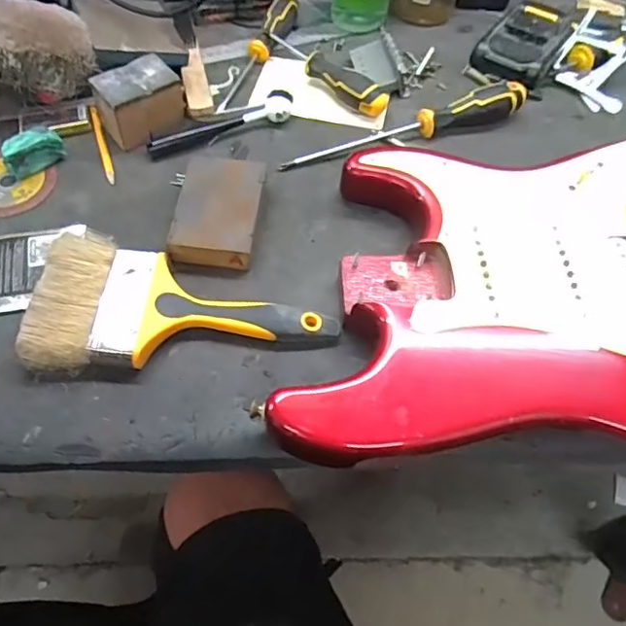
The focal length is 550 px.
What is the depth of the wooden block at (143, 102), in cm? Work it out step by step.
Opposite edges: (100, 119), (182, 85)
Physical size parallel to the image plane ≈ 8.7 cm
Size in the image = √((182 - 100)² + (119 - 85)²) = 89 px
Depth = focal length × physical size / size in the image = 550 × 8.7 / 89 = 53.8 cm
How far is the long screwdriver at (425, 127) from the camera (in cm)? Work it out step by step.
Opposite edges: (282, 171), (517, 82)
Physical size parallel to the image plane ≈ 24.2 cm
Size in the image = √((517 - 282)² + (171 - 82)²) = 251 px
Depth = focal length × physical size / size in the image = 550 × 24.2 / 251 = 53.0 cm
